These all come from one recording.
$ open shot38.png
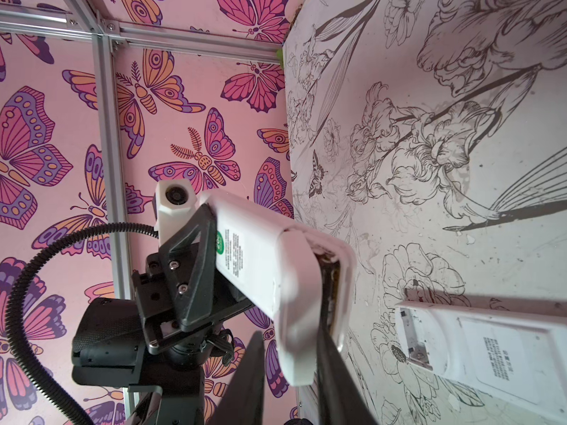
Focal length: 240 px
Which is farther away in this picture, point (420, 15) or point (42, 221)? Point (42, 221)
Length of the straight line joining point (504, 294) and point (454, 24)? 200mm
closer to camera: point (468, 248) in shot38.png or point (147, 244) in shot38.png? Point (468, 248) in shot38.png
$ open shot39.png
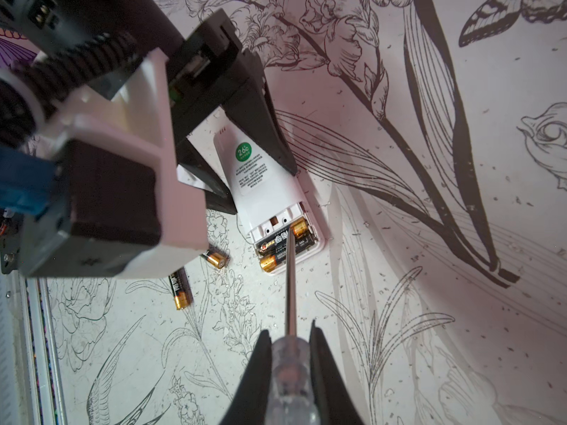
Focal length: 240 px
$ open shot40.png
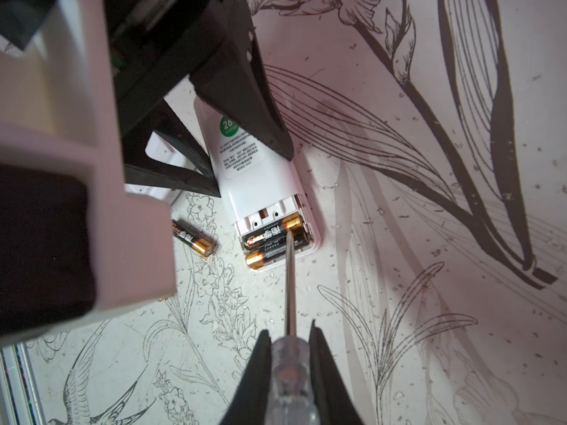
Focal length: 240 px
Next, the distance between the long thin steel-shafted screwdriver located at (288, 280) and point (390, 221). 71mm
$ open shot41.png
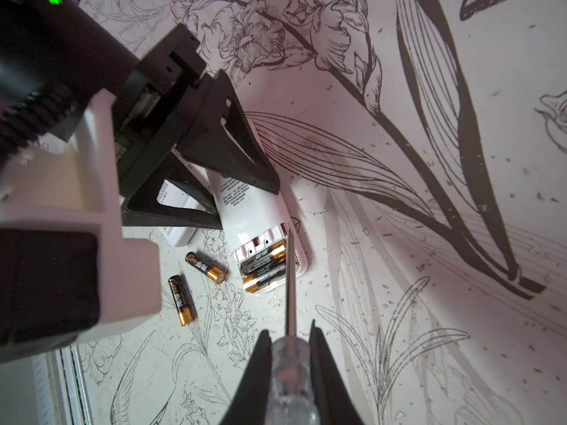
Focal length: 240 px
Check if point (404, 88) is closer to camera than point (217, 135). No
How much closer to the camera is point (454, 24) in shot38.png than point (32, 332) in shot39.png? 146mm
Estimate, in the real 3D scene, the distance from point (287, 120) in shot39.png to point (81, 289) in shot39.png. 310mm
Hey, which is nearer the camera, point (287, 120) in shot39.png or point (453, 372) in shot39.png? Point (453, 372) in shot39.png
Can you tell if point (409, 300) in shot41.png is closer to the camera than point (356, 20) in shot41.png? Yes
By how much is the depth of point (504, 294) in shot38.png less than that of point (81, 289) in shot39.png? 127mm
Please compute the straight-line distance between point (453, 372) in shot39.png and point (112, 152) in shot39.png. 192mm
